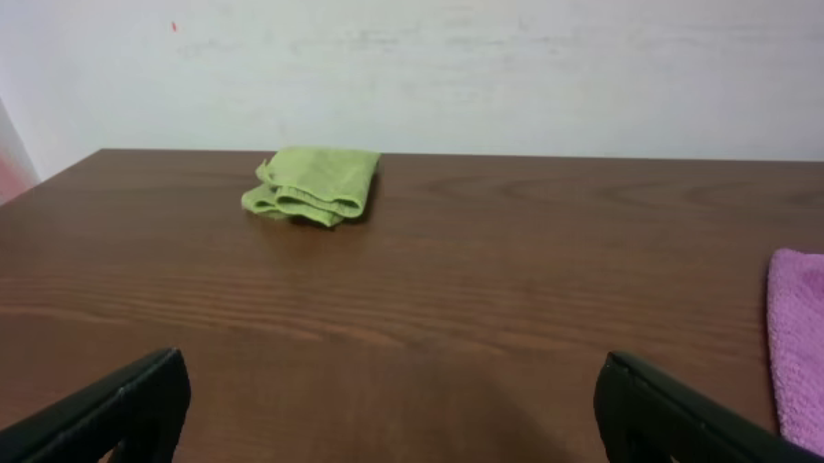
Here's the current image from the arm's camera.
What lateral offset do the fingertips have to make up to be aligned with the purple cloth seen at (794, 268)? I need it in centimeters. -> 34.4 cm to the right
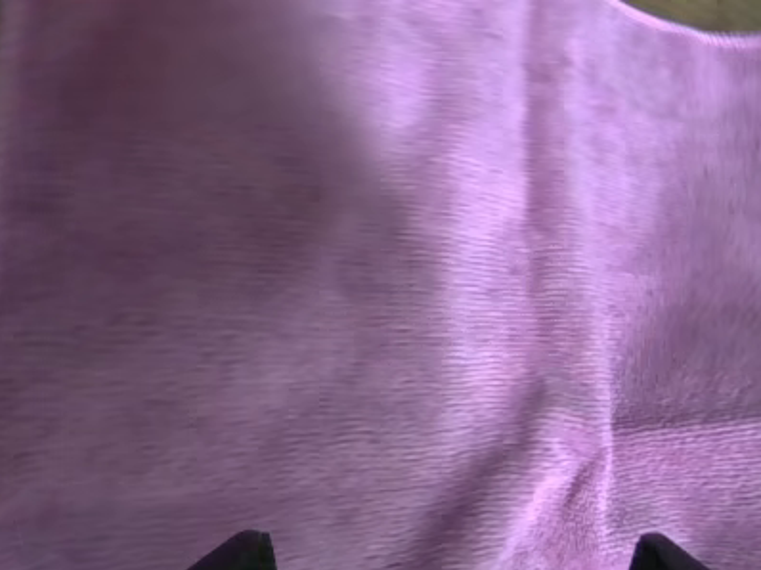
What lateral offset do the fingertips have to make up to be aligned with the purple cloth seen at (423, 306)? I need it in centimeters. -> 0.7 cm to the left
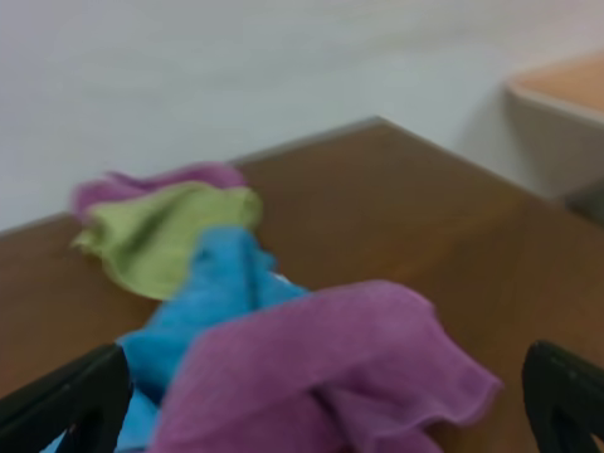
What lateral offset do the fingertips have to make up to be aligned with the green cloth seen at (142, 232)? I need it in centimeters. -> 17.4 cm to the left
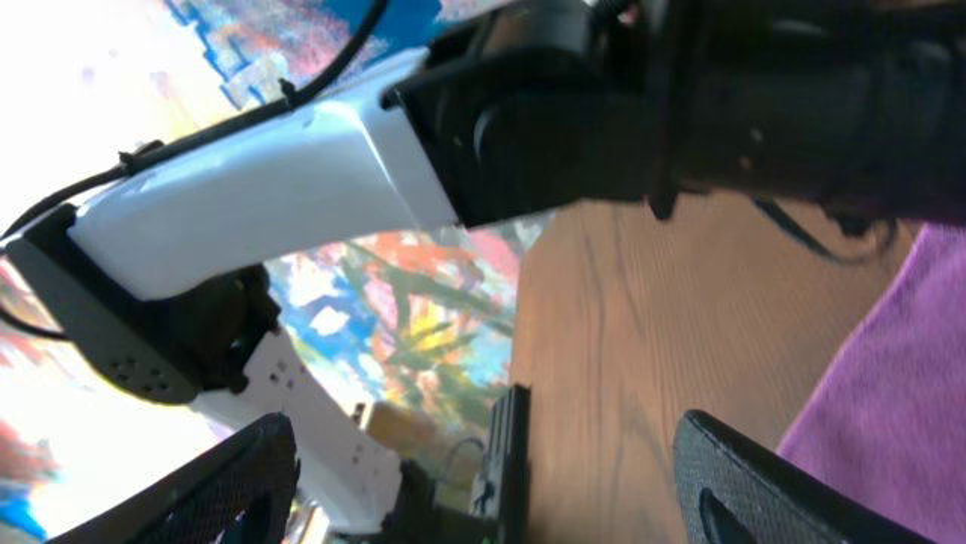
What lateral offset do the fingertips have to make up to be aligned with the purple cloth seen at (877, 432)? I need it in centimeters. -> 19.3 cm to the right
